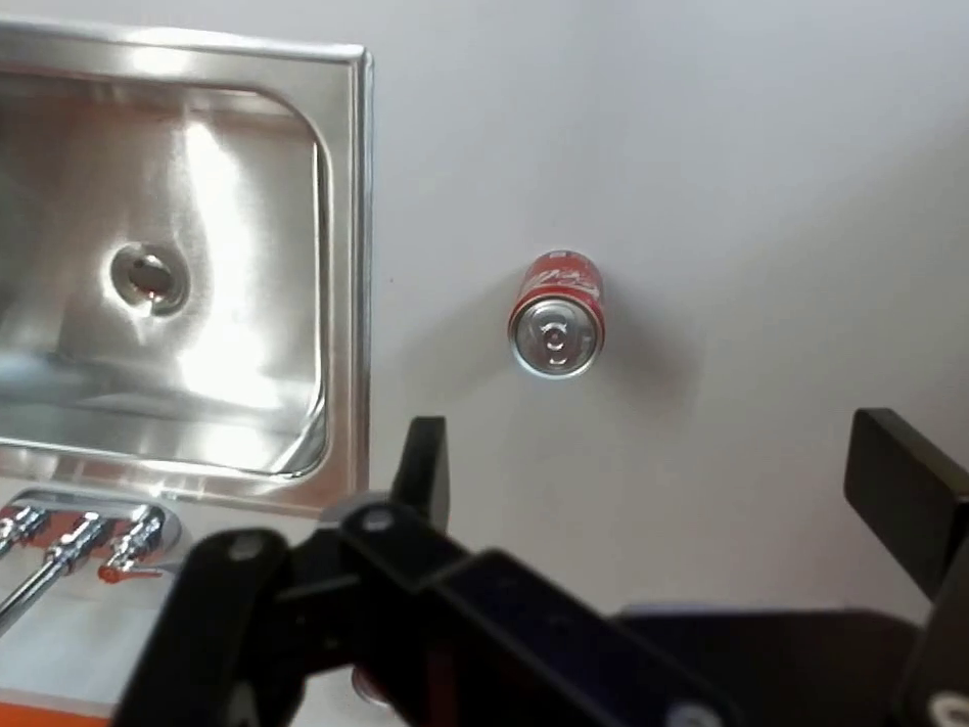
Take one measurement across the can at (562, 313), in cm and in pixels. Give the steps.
Physical size: about 5.3 cm
Opposite edges: (511, 313), (602, 313)
Size in pixels = 602 - 511 = 91 px
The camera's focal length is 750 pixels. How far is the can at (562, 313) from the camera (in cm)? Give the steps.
Distance = focal length * physical size / size in pixels = 750 * 5.3 / 91 = 43.7 cm
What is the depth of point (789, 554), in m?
0.599
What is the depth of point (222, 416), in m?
0.682
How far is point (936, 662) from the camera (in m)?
0.076
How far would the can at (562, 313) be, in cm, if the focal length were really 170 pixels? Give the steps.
Distance = focal length * physical size / size in pixels = 170 * 5.3 / 91 = 9.9 cm
